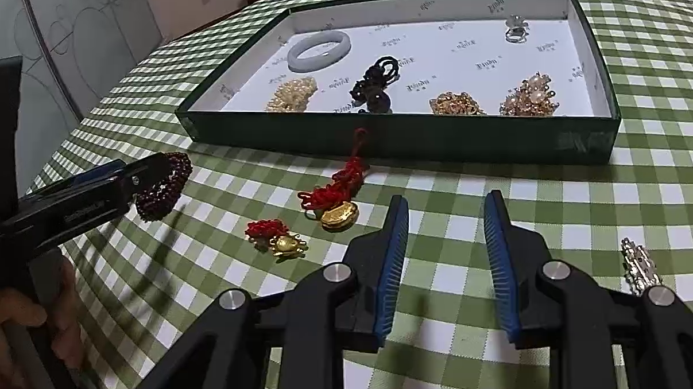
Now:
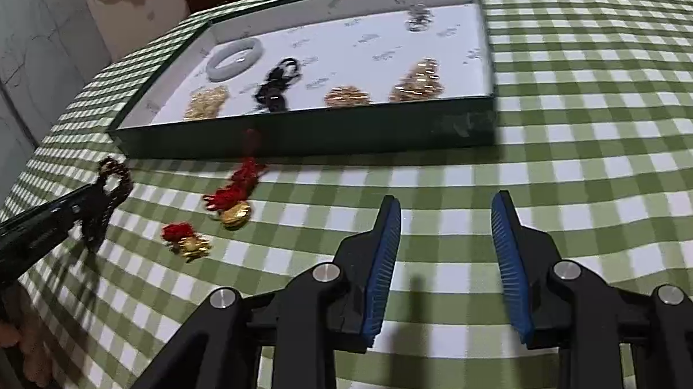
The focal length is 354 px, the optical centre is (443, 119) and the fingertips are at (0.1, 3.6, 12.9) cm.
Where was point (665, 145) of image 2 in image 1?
out of view
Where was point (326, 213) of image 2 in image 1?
[446, 222]
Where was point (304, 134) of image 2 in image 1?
[412, 138]
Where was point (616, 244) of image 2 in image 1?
out of view
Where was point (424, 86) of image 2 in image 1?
[542, 101]
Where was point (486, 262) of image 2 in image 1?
[606, 276]
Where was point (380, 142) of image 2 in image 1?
[496, 152]
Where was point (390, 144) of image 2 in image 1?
[505, 155]
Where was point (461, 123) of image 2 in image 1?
[581, 141]
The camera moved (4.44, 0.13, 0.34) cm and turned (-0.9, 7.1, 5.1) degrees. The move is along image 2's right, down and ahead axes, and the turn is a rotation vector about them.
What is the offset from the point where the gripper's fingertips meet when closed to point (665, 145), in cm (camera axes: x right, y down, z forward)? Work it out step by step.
Same point in image 1: out of view, so can't triangulate
Estimated depth ≈ 17.8 cm
Right of the camera ≈ 13.1 cm
Down from the camera ≈ 1.5 cm
From the fingertips = (right, down, depth) − fingertips = (13.1, 1.5, 17.8) − (0.1, 3.6, 12.9) = (13.0, -2.1, 4.9) cm
Between the fingers? no
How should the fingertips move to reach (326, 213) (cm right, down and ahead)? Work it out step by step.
Same point in image 1: (446, 222)
Lens distortion: too large to triangulate
Estimated depth ≈ 17.2 cm
Right of the camera ≈ -6.1 cm
Down from the camera ≈ 4.9 cm
From the fingertips = (right, down, depth) − fingertips = (-6.1, 4.9, 17.2) − (0.1, 3.6, 12.9) = (-6.2, 1.3, 4.3) cm
Between the fingers? no
